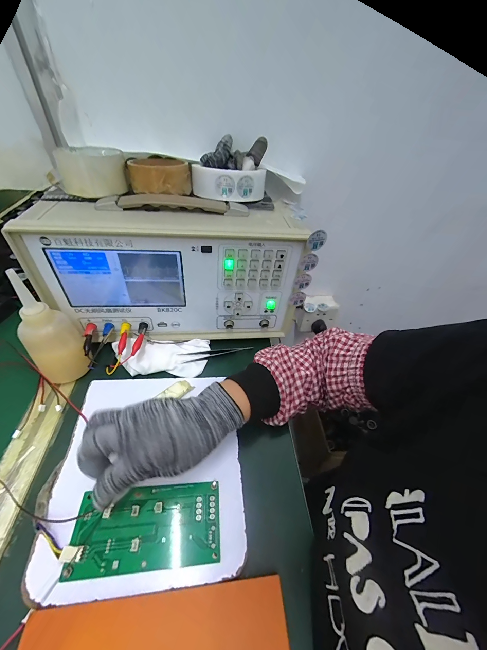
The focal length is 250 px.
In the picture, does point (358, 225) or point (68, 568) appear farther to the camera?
point (358, 225)

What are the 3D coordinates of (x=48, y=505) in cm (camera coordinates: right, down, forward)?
(-19.1, 17.6, 24.6)

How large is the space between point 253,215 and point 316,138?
0.382 ft

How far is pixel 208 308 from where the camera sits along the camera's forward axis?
480 millimetres

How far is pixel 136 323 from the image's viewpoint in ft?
1.287

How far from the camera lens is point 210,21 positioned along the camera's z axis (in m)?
0.272

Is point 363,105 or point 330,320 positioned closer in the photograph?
point 363,105

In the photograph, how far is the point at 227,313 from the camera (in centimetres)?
39.7

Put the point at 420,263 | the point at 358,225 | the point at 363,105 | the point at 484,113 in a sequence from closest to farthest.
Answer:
the point at 363,105 → the point at 484,113 → the point at 358,225 → the point at 420,263

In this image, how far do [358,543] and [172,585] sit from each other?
0.532ft

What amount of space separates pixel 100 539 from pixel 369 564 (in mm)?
232

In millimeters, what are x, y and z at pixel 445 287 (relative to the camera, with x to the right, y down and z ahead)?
(467, -86, 583)

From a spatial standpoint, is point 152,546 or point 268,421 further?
point 268,421

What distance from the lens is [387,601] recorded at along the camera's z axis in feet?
0.571

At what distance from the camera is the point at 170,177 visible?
1.089ft

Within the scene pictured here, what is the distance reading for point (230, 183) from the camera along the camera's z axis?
33.9 cm

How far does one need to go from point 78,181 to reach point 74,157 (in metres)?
0.026

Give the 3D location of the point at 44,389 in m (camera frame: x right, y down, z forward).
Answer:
(-0.268, 0.086, 0.340)

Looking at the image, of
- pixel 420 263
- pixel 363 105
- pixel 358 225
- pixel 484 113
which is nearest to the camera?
pixel 363 105

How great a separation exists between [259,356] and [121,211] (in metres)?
0.260

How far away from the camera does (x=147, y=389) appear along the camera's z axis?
34.8 cm

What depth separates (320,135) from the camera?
29.9cm

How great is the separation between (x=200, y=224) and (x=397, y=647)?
1.297ft
